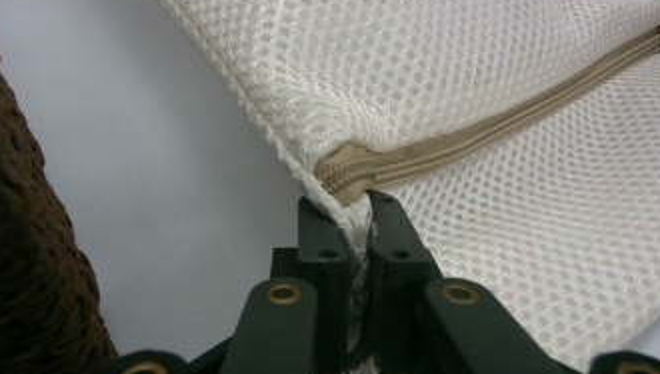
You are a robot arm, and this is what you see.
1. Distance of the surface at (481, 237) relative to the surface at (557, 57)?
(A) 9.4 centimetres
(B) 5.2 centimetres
A
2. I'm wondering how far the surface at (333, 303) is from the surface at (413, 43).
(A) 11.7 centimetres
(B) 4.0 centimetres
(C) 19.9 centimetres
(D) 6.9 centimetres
A
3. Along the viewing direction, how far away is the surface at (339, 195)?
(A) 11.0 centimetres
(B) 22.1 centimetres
A
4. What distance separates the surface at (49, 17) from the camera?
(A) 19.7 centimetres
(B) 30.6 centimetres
A
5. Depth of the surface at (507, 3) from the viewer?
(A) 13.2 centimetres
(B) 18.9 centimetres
B
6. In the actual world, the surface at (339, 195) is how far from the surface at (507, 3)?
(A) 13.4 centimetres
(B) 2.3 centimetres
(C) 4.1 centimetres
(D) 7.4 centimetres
A
